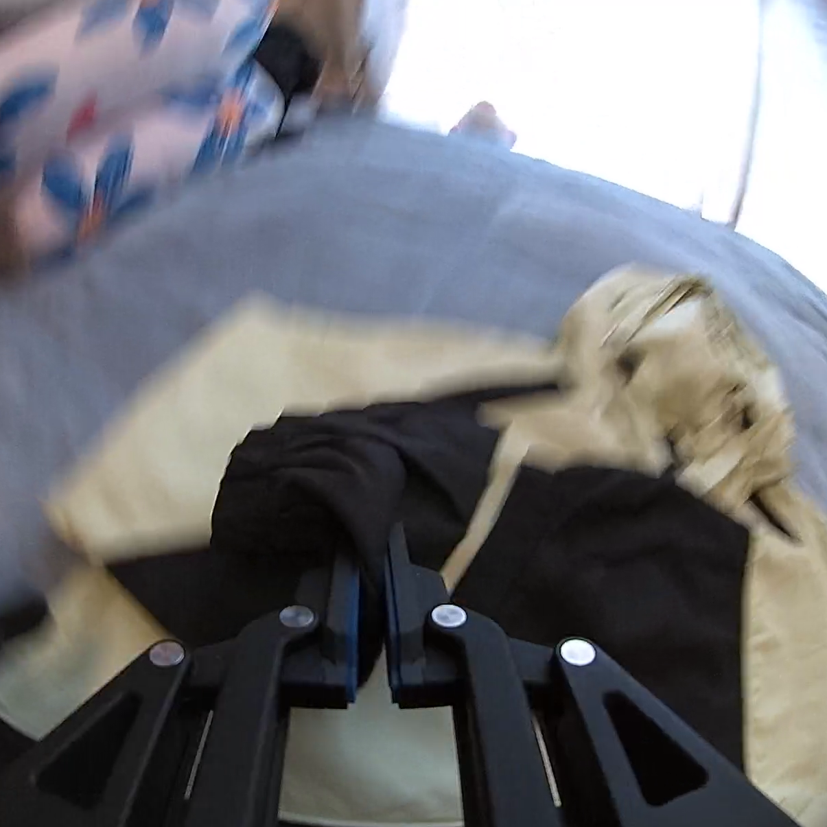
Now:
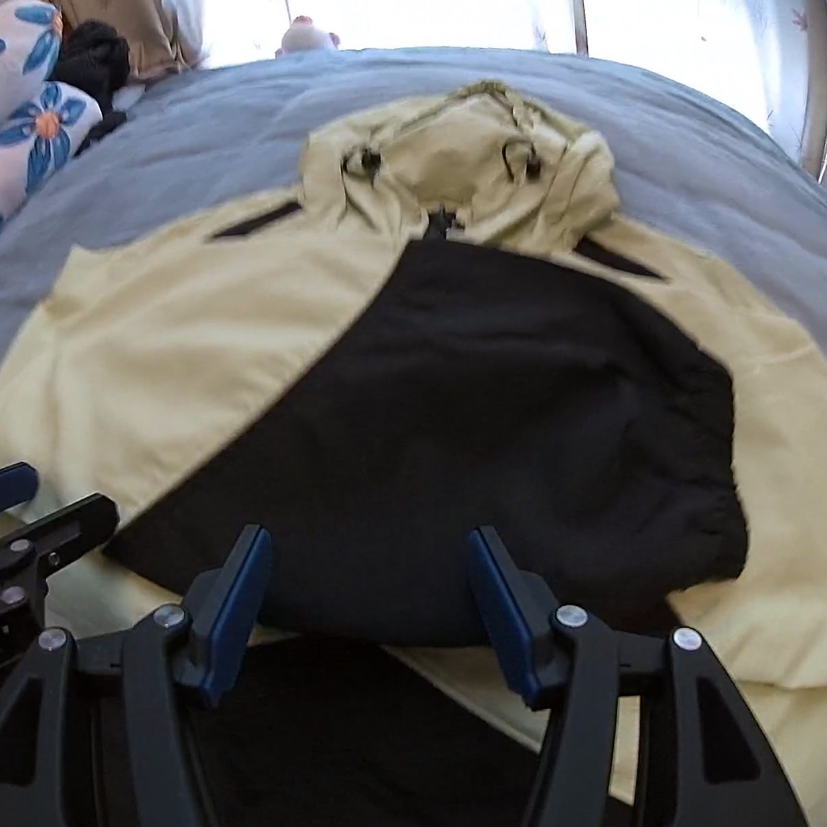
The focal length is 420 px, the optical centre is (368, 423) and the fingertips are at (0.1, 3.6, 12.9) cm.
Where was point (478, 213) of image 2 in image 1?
[701, 450]
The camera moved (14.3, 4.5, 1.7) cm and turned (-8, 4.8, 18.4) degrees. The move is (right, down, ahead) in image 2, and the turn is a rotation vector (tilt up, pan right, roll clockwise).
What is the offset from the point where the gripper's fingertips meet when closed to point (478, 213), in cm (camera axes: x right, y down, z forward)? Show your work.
In image 1: (701, 450)
Lens distortion: too large to triangulate
Depth by eye ≈ 23.6 cm
Right of the camera ≈ 7.0 cm
Down from the camera ≈ -13.3 cm
Offset = (right, down, depth) - fingertips = (7.0, -13.3, 23.6) - (0.1, 3.6, 12.9) = (6.9, -16.9, 10.7) cm
Between the fingers? no
